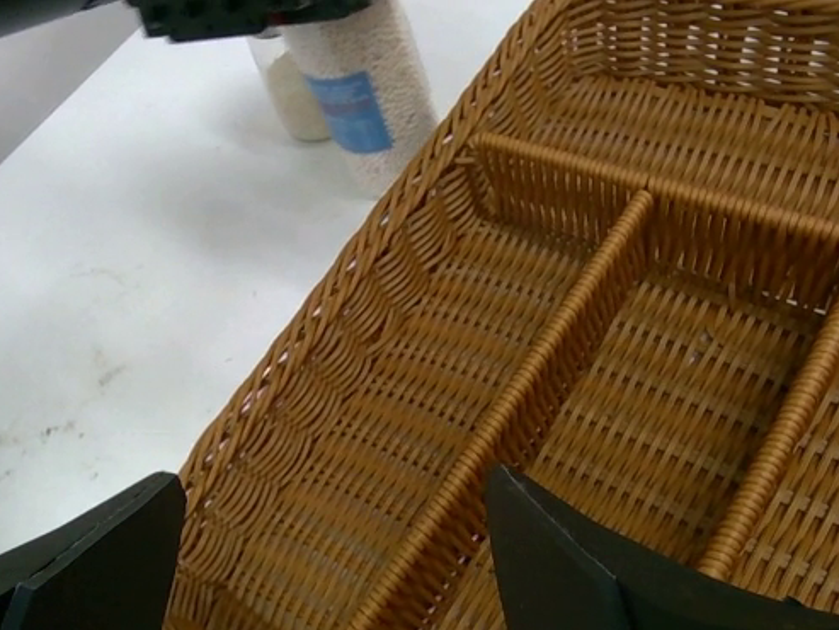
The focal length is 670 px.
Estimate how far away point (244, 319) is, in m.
0.395
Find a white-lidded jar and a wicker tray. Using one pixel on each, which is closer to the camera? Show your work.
White-lidded jar: pixel (361, 67), depth ≈ 32.1 cm
Wicker tray: pixel (615, 290), depth ≈ 28.3 cm
Depths: 28.3 < 32.1
Answer: wicker tray
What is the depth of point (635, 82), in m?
0.362
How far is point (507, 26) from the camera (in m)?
0.436
